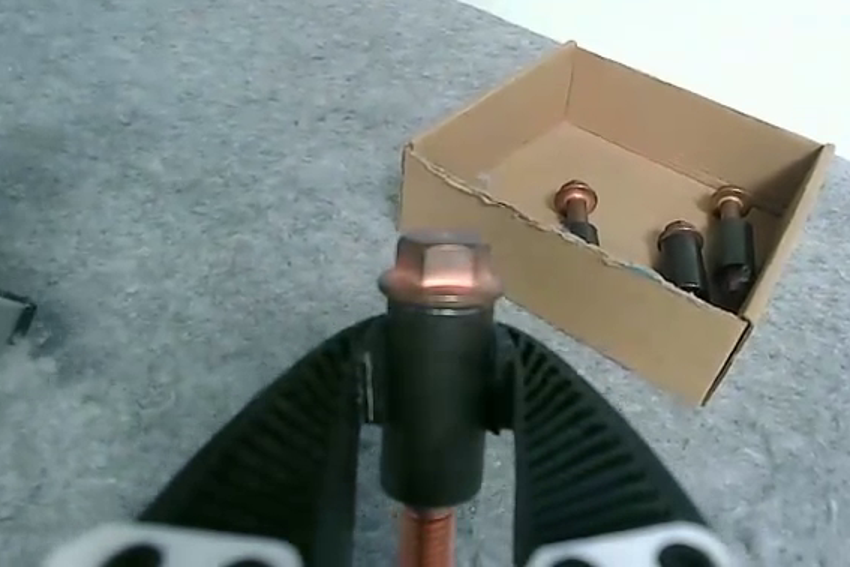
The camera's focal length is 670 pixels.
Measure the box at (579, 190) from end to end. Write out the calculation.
True span: about 15.0 cm
Endpoints: (438, 125), (776, 281)
Apparent span = sqrt((776 - 438)^2 + (281 - 125)^2) = 372 px
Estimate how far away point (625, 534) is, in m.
0.078
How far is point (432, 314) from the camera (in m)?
0.111
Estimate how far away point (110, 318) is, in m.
0.253
